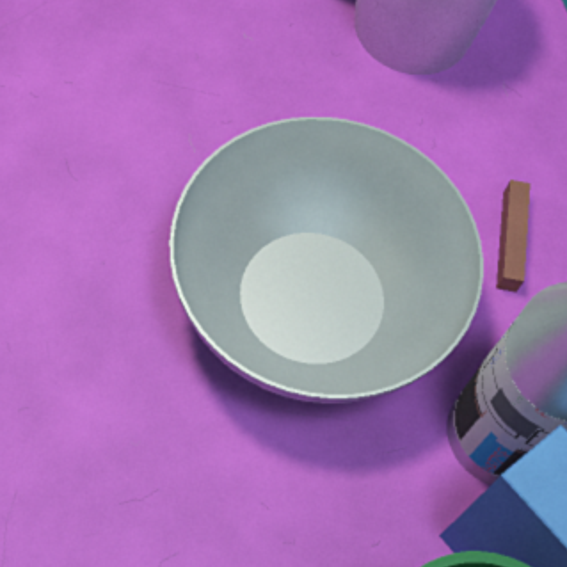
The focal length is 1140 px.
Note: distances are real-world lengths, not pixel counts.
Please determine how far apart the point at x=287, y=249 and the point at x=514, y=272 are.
4.9 inches
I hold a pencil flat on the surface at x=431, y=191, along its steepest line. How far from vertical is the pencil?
19 degrees
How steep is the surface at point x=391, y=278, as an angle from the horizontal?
37 degrees
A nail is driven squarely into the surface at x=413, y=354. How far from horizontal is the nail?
39 degrees
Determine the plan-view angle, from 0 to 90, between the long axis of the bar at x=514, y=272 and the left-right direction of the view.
82 degrees
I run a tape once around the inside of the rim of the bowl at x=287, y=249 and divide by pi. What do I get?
6.0 inches
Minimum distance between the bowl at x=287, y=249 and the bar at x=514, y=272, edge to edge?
1.5 inches
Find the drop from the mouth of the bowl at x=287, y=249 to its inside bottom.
2.1 inches
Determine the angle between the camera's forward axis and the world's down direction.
27 degrees
